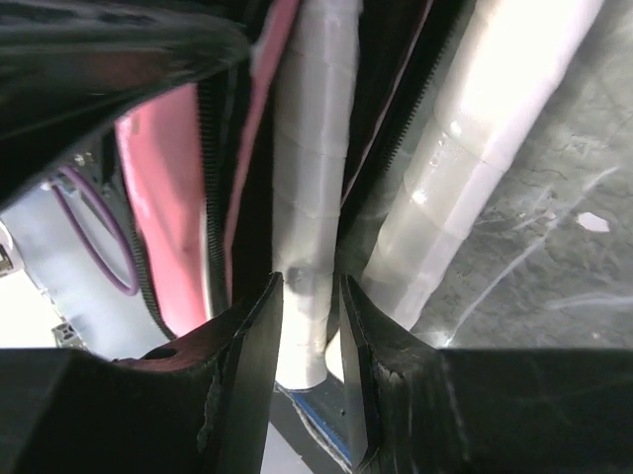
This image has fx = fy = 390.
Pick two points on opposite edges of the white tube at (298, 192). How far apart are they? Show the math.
Real span ≈ 2.2 cm
Endpoints: (274, 190), (339, 196)
Span in pixels = sqrt((339 - 274)^2 + (196 - 190)^2) = 65 px
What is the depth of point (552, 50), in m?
0.09
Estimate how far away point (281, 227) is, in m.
0.14
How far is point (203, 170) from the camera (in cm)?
10.7
